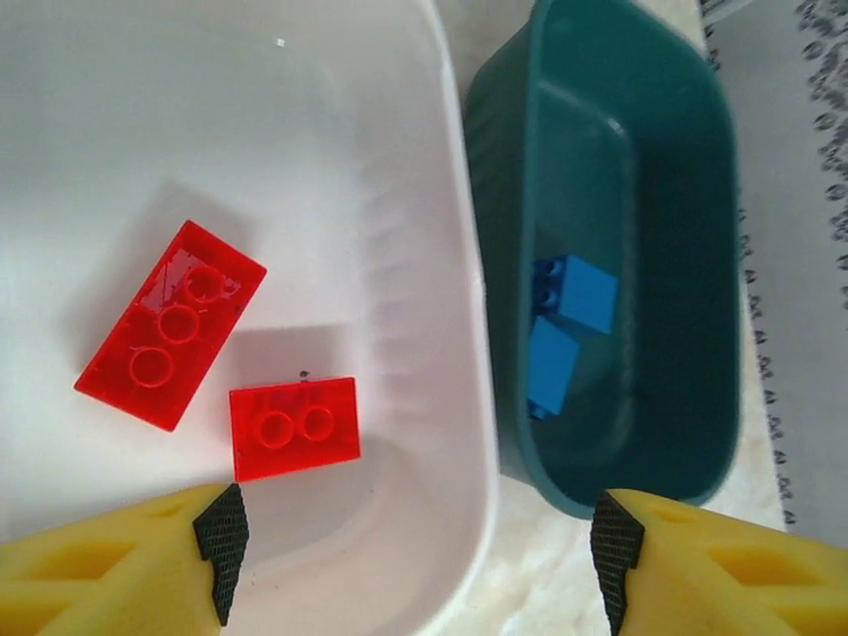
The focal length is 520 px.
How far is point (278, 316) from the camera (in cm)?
21.2
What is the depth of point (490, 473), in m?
0.19
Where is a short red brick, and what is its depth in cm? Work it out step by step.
Pixel: (294, 427)
Edge pixels: (232, 437), (357, 420)
Size in the image = √((357 - 232)² + (437 - 420)²) = 126 px
Actual size ≈ 4.6 cm
Depth = focal length × actual size / size in the image = 520 × 4.6 / 126 = 19.0 cm
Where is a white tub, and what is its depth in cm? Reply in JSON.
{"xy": [331, 106], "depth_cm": 23.0}
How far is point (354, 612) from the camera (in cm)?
17.7
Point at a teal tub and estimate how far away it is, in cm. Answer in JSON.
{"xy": [716, 265], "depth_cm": 29.5}
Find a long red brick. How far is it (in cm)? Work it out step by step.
Pixel: (170, 325)
Edge pixels: (122, 410), (225, 242)
Size in the image = √((225 - 122)² + (410 - 242)²) = 197 px
Actual size ≈ 6.4 cm
Depth = focal length × actual size / size in the image = 520 × 6.4 / 197 = 16.9 cm
